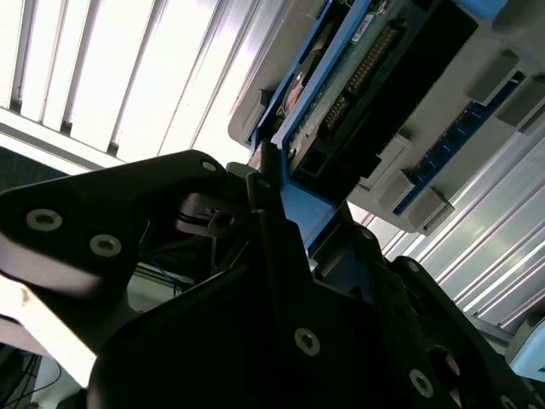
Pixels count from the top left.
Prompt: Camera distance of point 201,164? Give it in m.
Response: It's roughly 0.112 metres from the lens.

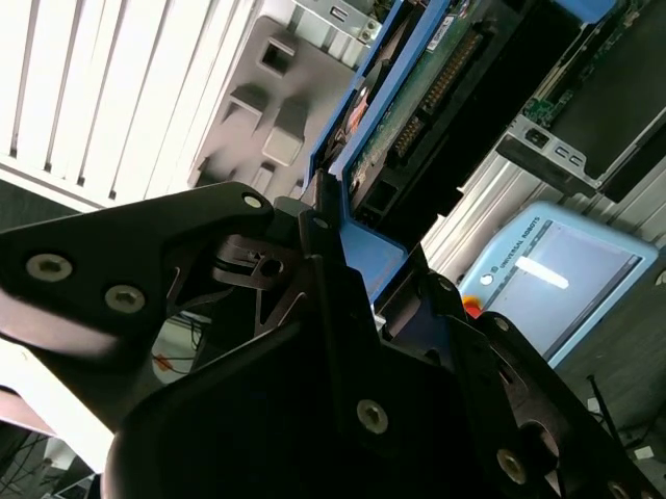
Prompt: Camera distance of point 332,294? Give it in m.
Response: It's roughly 0.088 metres from the lens.

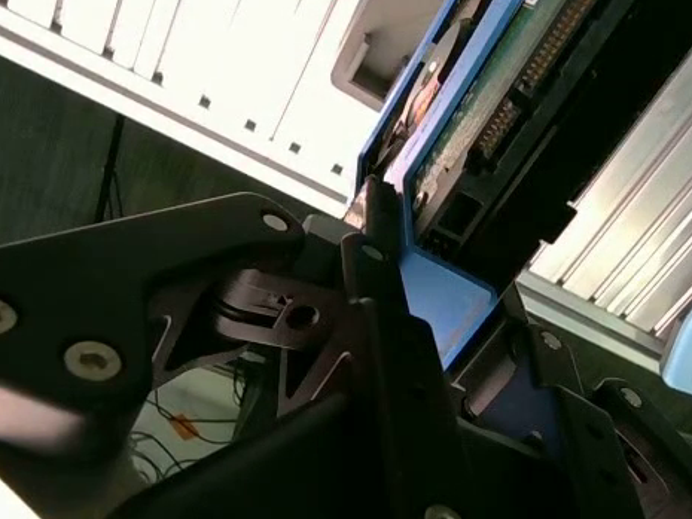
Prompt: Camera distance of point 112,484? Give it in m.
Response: It's roughly 0.070 metres from the lens.

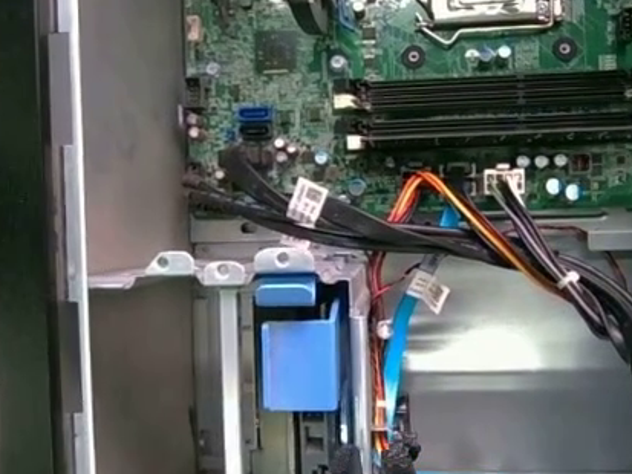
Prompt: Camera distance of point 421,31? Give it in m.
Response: It's roughly 0.304 metres from the lens.

